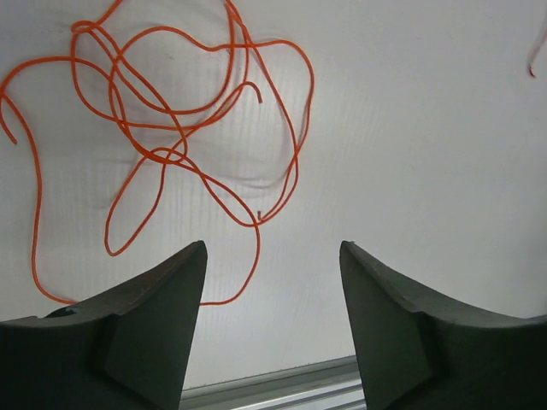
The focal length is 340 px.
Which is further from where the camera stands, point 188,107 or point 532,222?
point 532,222

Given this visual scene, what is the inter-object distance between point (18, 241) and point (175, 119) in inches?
4.47

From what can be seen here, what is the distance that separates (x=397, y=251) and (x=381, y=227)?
0.123 ft

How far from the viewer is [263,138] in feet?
0.715

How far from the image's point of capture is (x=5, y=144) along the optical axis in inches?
6.62

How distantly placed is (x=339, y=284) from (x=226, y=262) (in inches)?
4.42

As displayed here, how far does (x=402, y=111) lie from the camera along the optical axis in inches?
9.78

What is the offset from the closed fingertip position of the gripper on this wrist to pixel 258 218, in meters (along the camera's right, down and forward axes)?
(-0.011, -0.011, 0.092)

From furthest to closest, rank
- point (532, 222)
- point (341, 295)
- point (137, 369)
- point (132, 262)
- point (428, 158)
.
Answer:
point (532, 222) > point (341, 295) > point (428, 158) > point (132, 262) > point (137, 369)

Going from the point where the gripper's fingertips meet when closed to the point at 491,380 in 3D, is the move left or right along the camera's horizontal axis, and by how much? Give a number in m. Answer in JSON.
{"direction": "right", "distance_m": 0.035}

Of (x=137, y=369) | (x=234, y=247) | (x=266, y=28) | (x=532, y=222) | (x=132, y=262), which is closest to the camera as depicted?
(x=137, y=369)

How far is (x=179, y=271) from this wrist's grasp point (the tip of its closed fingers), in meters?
0.050

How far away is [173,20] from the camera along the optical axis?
172mm

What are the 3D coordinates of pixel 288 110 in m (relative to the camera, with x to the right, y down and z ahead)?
(0.008, -0.064, 0.216)

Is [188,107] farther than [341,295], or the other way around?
[341,295]

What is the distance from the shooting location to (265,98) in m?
0.207

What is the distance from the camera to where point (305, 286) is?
0.287 m

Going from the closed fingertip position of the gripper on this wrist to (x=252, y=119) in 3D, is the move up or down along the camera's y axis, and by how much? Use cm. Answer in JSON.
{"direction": "up", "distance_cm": 7.4}

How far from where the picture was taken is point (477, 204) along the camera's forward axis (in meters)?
0.326

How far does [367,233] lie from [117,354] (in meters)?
0.246

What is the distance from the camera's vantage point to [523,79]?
279mm

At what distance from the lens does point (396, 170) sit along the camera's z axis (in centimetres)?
27.0

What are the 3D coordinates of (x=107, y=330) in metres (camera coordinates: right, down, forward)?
(-0.033, 0.023, 0.064)

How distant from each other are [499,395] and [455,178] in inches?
11.26

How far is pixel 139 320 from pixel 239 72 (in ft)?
0.518

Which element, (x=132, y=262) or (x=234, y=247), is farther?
(x=234, y=247)

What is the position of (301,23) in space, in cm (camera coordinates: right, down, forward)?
(1.5, -11.0, 19.6)
